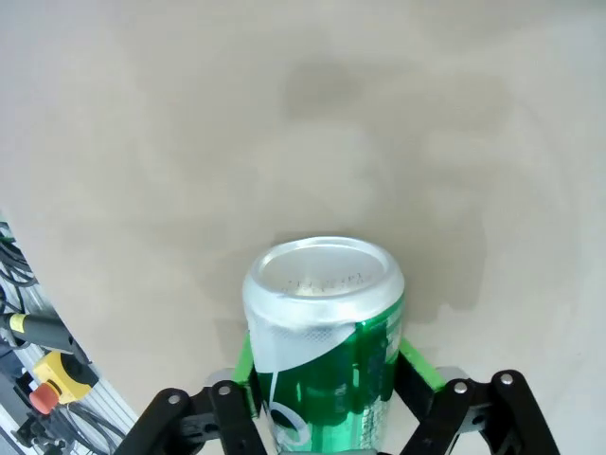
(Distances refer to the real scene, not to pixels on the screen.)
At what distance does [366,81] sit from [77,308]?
0.686 ft

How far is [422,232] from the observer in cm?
12.5

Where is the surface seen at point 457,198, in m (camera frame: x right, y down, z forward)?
(0.057, -0.013, 0.117)

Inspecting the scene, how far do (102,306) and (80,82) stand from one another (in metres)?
0.126

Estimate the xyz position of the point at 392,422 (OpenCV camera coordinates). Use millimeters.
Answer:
(50, 104, 165)

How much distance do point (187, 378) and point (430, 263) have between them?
15.0 cm

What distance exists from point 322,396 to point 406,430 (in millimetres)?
97

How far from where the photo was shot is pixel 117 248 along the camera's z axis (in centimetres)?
15.7

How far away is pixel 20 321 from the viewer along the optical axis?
350mm

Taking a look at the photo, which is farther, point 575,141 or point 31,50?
point 31,50

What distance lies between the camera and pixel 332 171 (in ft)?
0.403

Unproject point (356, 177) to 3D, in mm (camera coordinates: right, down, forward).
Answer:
(20, -20, 122)

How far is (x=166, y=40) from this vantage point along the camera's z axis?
0.115 meters

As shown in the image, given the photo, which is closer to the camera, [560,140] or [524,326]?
[560,140]

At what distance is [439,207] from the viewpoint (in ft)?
0.393

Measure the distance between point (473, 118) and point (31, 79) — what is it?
0.704 feet

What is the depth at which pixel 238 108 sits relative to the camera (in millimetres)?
121

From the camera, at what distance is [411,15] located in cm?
9.6

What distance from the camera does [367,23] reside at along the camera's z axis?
101 mm

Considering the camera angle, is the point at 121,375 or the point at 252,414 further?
the point at 121,375

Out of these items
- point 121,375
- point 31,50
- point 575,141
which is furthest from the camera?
point 121,375

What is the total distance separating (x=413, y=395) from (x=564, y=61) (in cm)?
13.5

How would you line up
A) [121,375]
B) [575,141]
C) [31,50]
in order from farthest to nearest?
[121,375] → [31,50] → [575,141]
